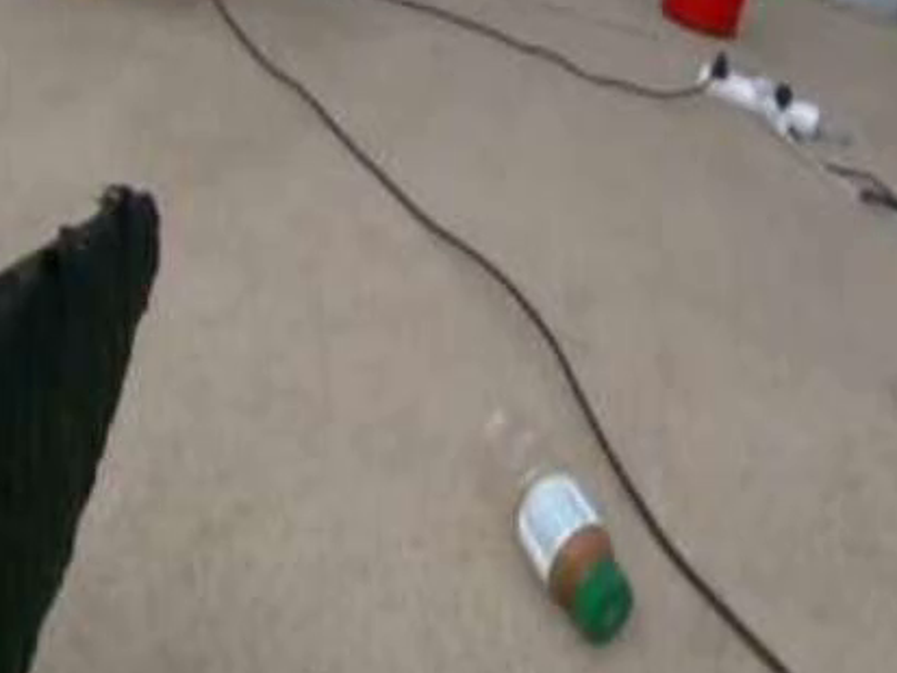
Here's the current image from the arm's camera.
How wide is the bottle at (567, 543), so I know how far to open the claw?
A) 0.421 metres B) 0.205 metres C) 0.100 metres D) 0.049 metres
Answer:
D
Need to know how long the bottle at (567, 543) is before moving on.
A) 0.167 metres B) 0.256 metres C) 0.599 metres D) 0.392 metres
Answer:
A
